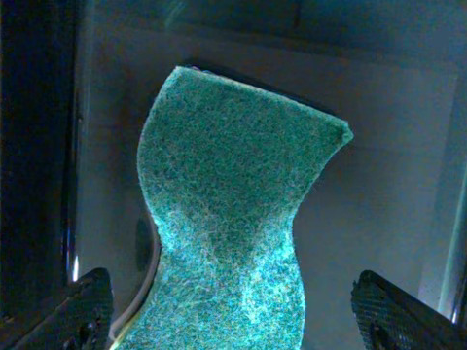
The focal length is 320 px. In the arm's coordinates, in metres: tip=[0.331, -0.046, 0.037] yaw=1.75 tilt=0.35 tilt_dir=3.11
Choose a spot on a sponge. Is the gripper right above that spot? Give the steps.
Sponge: pixel (233, 194)
Spot straight below the gripper: (227, 263)
Error right in the picture ≈ 0.002 m
Error up in the picture ≈ 0.025 m
Picture right, in the arm's axes = (cos(yaw), sin(yaw)) = (cos(1.75), sin(1.75)) = (-0.178, 0.984)
Picture up, in the arm's axes = (-sin(yaw), cos(yaw)) = (-0.984, -0.178)
Move = error right × picture right + error up × picture up = 0.002 × (-0.178, 0.984) + 0.025 × (-0.984, -0.178) = (-0.025, -0.002) m
Goal = tip + move = (0.331, -0.046) + (-0.025, -0.002) = (0.306, -0.048) m
Length of the move = √((-0.025)² + (-0.002)²) = 0.025 m
Lined up (within 0.02 m)? 0.025 ≥ 0.02, so no
